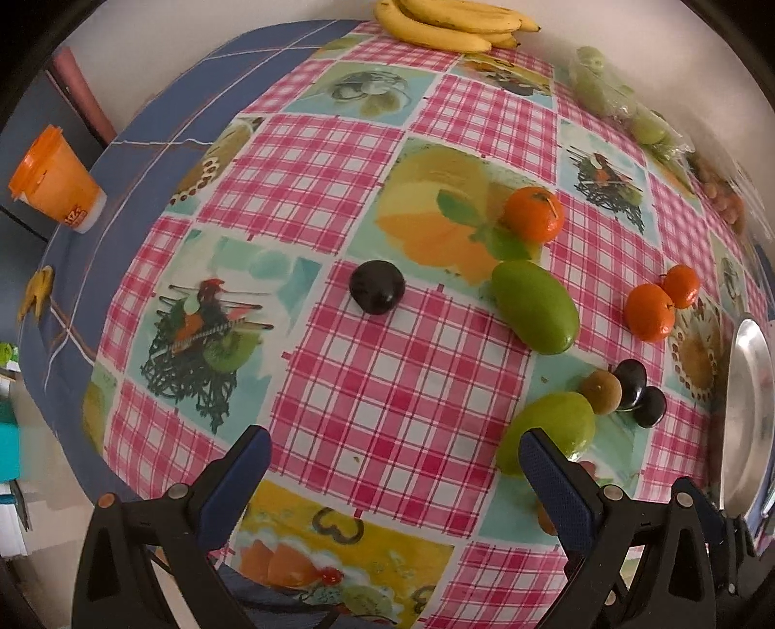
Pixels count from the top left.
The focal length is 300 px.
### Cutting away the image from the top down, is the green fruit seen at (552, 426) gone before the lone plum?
No.

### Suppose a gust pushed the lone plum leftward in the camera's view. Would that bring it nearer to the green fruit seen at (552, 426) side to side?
No.

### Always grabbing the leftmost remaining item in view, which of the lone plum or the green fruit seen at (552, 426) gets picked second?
The green fruit.

